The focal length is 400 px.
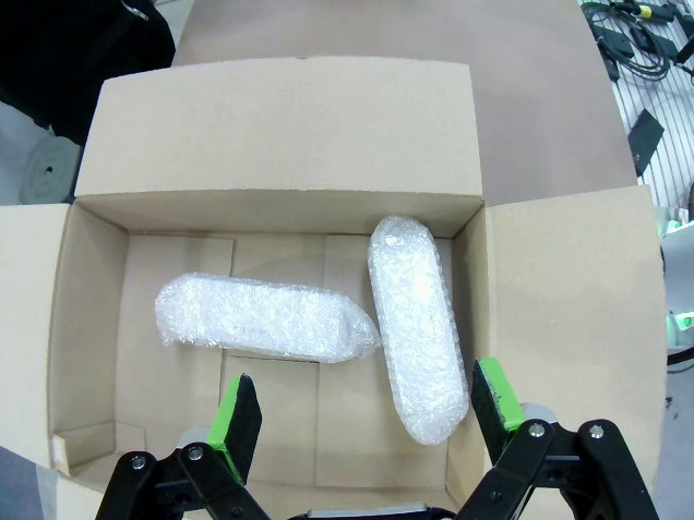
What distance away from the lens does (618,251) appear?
22.2 cm

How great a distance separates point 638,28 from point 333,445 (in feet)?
3.336

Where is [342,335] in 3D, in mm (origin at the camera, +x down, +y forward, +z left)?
(55, 288, 4)

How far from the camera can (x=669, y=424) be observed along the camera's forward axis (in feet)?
1.701

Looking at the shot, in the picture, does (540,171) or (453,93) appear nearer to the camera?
(453,93)

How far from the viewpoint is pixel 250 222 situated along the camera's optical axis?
35.5 centimetres

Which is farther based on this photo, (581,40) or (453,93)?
(581,40)

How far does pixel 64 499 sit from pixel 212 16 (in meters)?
0.587

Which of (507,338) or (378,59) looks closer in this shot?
(507,338)

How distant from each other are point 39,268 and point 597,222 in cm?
44.7

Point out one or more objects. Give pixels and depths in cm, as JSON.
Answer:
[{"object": "open cardboard box", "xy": [283, 142], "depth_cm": 28.7}]

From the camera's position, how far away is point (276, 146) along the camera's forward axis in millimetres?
287

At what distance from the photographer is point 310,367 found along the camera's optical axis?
0.354 metres

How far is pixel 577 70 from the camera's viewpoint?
42.7 cm

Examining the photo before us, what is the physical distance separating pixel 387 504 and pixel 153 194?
0.332m

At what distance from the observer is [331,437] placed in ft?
1.117

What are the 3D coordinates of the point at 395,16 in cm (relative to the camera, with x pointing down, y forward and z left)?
(-31.5, 44.2, -6.3)

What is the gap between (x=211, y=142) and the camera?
0.289 meters
